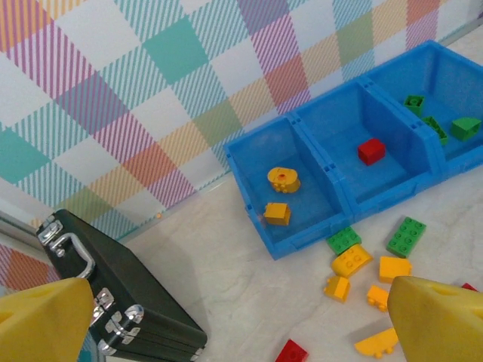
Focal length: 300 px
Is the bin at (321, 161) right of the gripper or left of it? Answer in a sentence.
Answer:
I'd say right.
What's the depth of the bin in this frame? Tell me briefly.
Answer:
About 496 mm from the camera.
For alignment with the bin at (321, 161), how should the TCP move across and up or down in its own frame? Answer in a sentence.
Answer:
Move the gripper 141 mm right and 115 mm down.
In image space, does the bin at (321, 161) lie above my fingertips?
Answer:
Yes.
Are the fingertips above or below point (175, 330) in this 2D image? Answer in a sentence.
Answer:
The fingertips appear above point (175, 330) in the 2D image.
